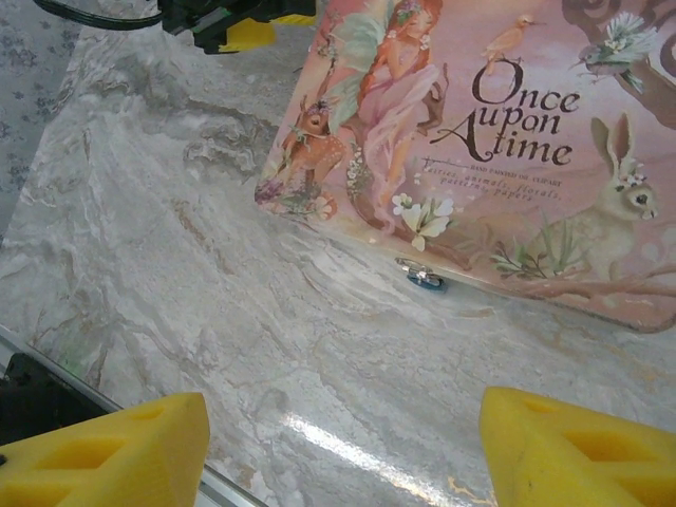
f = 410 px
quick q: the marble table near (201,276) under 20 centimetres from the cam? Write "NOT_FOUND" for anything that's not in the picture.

Nope.

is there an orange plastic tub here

Nope.

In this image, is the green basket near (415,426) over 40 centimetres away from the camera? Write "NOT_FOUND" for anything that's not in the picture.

NOT_FOUND

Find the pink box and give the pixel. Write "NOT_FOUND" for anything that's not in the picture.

(507,148)

